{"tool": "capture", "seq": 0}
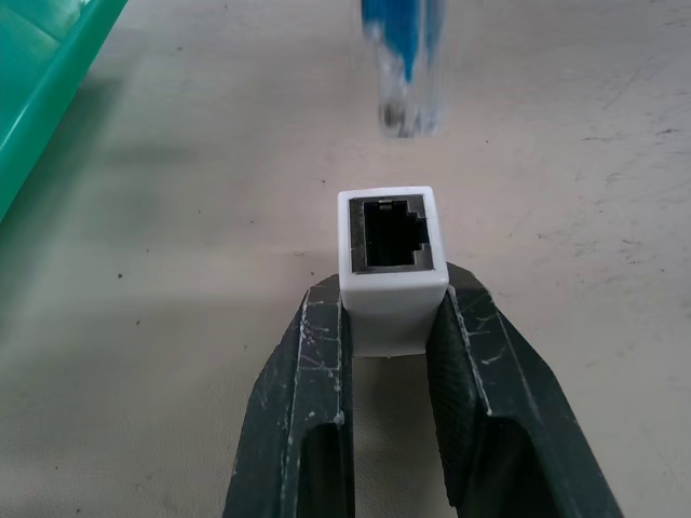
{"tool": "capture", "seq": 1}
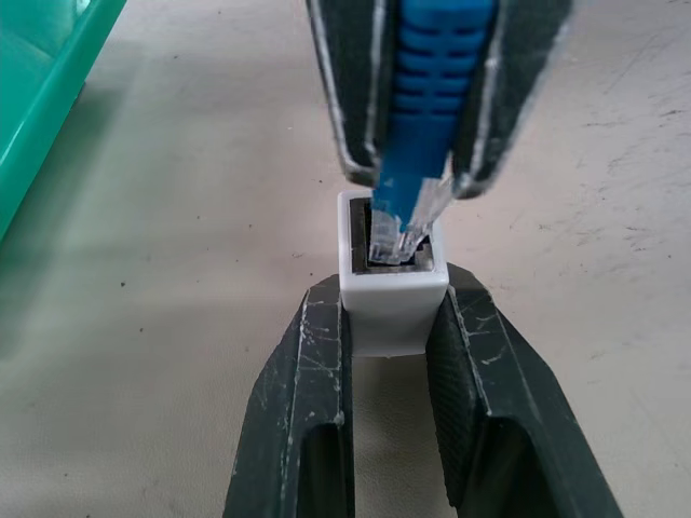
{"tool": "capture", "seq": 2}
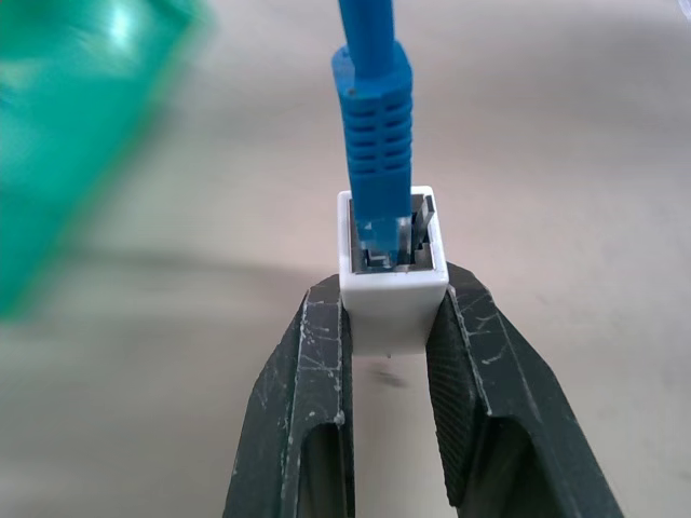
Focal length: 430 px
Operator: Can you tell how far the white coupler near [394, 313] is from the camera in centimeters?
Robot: 8.1
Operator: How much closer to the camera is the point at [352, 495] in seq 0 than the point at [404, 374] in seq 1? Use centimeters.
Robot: 2.5
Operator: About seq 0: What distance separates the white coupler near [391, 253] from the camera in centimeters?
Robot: 9.0
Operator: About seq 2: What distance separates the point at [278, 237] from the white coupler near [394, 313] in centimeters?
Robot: 5.2
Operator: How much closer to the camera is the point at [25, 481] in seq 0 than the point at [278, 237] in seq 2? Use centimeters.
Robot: 3.2
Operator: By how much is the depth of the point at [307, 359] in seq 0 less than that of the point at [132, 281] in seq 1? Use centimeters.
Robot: 4.8
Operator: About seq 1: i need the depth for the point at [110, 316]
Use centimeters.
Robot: 10.9
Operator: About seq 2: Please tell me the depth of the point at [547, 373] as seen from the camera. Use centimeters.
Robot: 6.2
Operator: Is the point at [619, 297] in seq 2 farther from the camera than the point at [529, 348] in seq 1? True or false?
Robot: True.
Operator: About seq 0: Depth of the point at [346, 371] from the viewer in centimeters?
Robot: 6.6
